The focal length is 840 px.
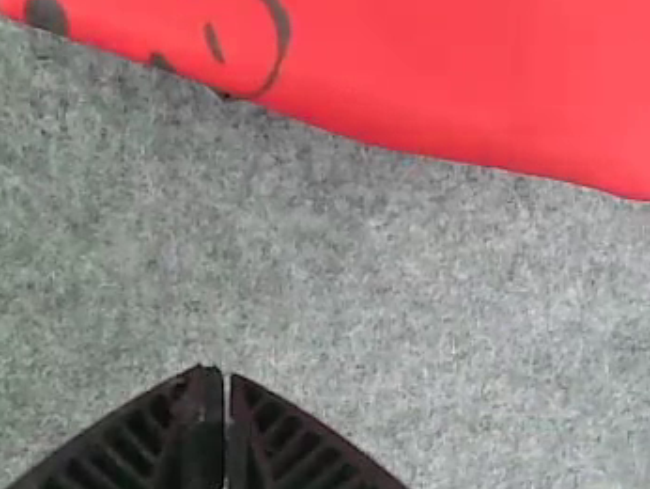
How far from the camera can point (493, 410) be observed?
0.949ft

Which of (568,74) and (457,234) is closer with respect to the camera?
(568,74)

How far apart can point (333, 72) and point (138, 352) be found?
0.397ft

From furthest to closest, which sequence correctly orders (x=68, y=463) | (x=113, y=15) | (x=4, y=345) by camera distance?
1. (x=4, y=345)
2. (x=113, y=15)
3. (x=68, y=463)

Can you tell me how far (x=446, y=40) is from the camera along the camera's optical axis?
17.0 cm

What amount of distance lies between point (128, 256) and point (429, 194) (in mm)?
94

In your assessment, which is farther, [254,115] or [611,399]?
[611,399]

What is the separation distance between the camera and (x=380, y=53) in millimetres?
169

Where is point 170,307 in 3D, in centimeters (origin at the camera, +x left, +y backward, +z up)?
(4.6, -25.0, -1.9)

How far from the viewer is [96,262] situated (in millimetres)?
241

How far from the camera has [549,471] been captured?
0.300 metres

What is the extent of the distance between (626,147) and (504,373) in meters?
0.126

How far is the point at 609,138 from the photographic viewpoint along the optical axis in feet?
0.582

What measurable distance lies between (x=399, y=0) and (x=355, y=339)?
128 mm

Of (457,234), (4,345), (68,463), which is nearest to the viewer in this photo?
(68,463)

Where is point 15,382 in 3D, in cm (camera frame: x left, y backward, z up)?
(9.0, -24.2, -4.0)

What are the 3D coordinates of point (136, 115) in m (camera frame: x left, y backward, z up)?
(0.053, -0.236, 0.036)

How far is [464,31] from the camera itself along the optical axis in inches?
6.72

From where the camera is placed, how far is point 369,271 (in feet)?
0.872

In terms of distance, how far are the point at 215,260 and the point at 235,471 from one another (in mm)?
137

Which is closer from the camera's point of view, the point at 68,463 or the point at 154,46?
the point at 68,463

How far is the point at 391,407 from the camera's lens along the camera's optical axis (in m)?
0.278

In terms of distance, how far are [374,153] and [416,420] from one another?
0.090 m
